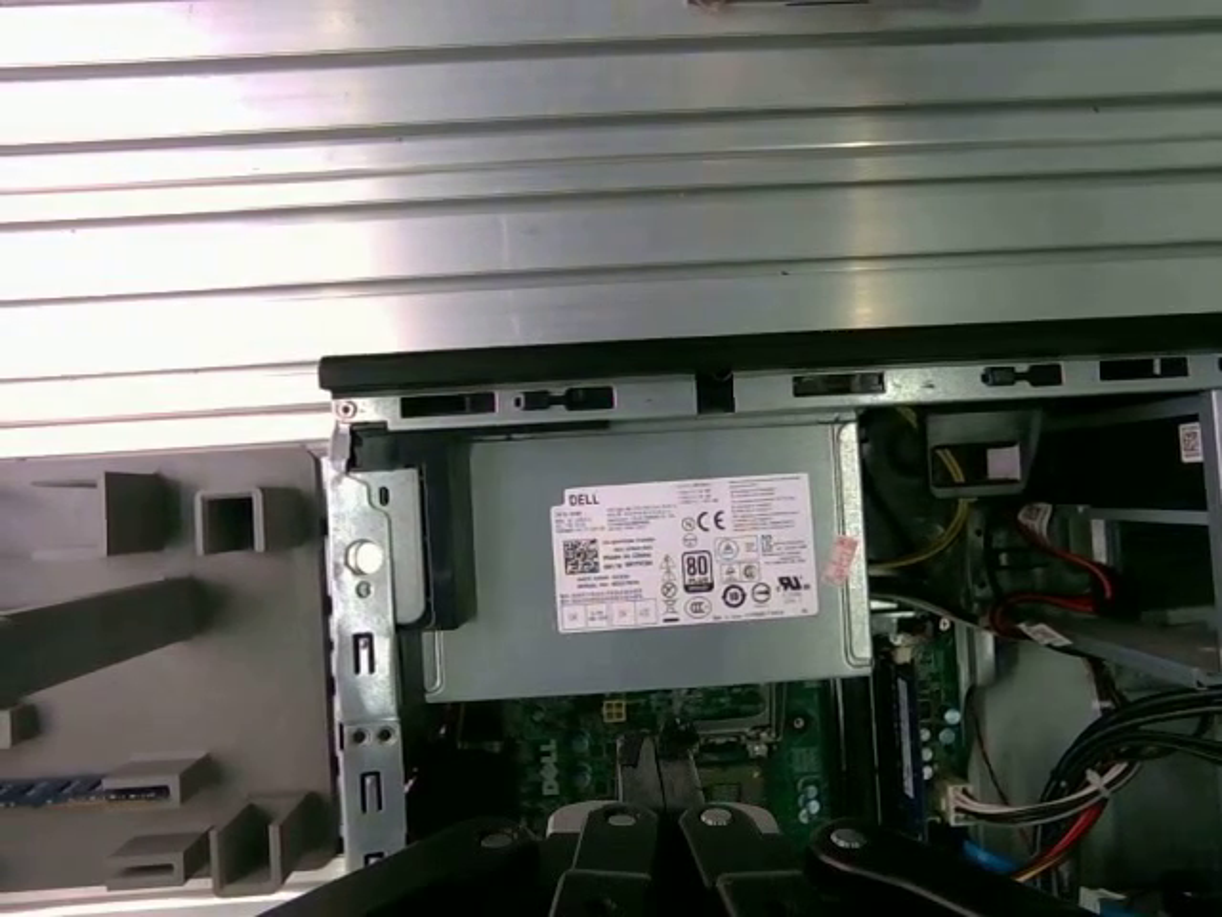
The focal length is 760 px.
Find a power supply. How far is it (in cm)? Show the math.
Location: (650, 572)
Edge pixels: (474, 570), (834, 547)
Apparent size = √((834 - 474)² + (570 - 547)²) = 361 px
True size ≈ 10.7 cm
Depth = focal length · true size / apparent size = 760 · 10.7 / 361 = 22.5 cm
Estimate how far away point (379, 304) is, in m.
0.385
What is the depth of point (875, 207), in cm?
39.2
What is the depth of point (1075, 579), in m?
0.343
